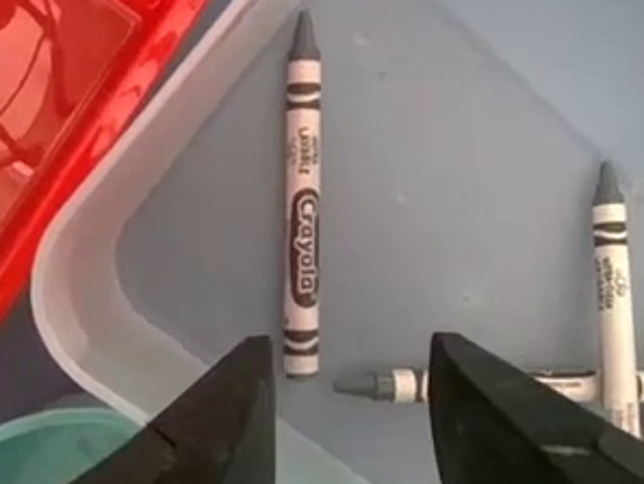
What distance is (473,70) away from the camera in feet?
0.621

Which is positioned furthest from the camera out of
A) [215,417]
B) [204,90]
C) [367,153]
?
[367,153]

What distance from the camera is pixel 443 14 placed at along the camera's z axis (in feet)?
0.613

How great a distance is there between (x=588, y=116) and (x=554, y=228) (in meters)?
0.031

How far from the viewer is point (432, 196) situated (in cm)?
18.7

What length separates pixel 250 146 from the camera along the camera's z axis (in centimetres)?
17.5

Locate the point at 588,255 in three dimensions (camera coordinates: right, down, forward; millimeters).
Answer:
(74, 4, 199)

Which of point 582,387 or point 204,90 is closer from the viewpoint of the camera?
point 204,90

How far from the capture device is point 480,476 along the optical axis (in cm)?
8.5

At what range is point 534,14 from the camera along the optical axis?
0.174 metres

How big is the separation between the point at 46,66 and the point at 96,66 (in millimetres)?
11

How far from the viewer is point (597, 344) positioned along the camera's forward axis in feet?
0.654

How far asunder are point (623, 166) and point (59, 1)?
15.3cm

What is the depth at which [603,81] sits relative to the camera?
0.177 m

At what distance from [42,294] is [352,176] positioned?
95 mm

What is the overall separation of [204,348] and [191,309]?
1.0 centimetres

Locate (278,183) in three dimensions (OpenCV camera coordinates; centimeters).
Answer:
(-1.1, -1.5, 17.7)

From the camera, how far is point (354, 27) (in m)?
0.181

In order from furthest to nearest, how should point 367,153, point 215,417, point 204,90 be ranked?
point 367,153 → point 204,90 → point 215,417

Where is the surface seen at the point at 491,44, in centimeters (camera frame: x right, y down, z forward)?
(4.4, -5.2, 19.0)

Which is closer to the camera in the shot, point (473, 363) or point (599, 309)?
point (473, 363)

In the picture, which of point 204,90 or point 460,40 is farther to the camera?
point 460,40

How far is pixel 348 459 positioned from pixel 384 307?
40 millimetres
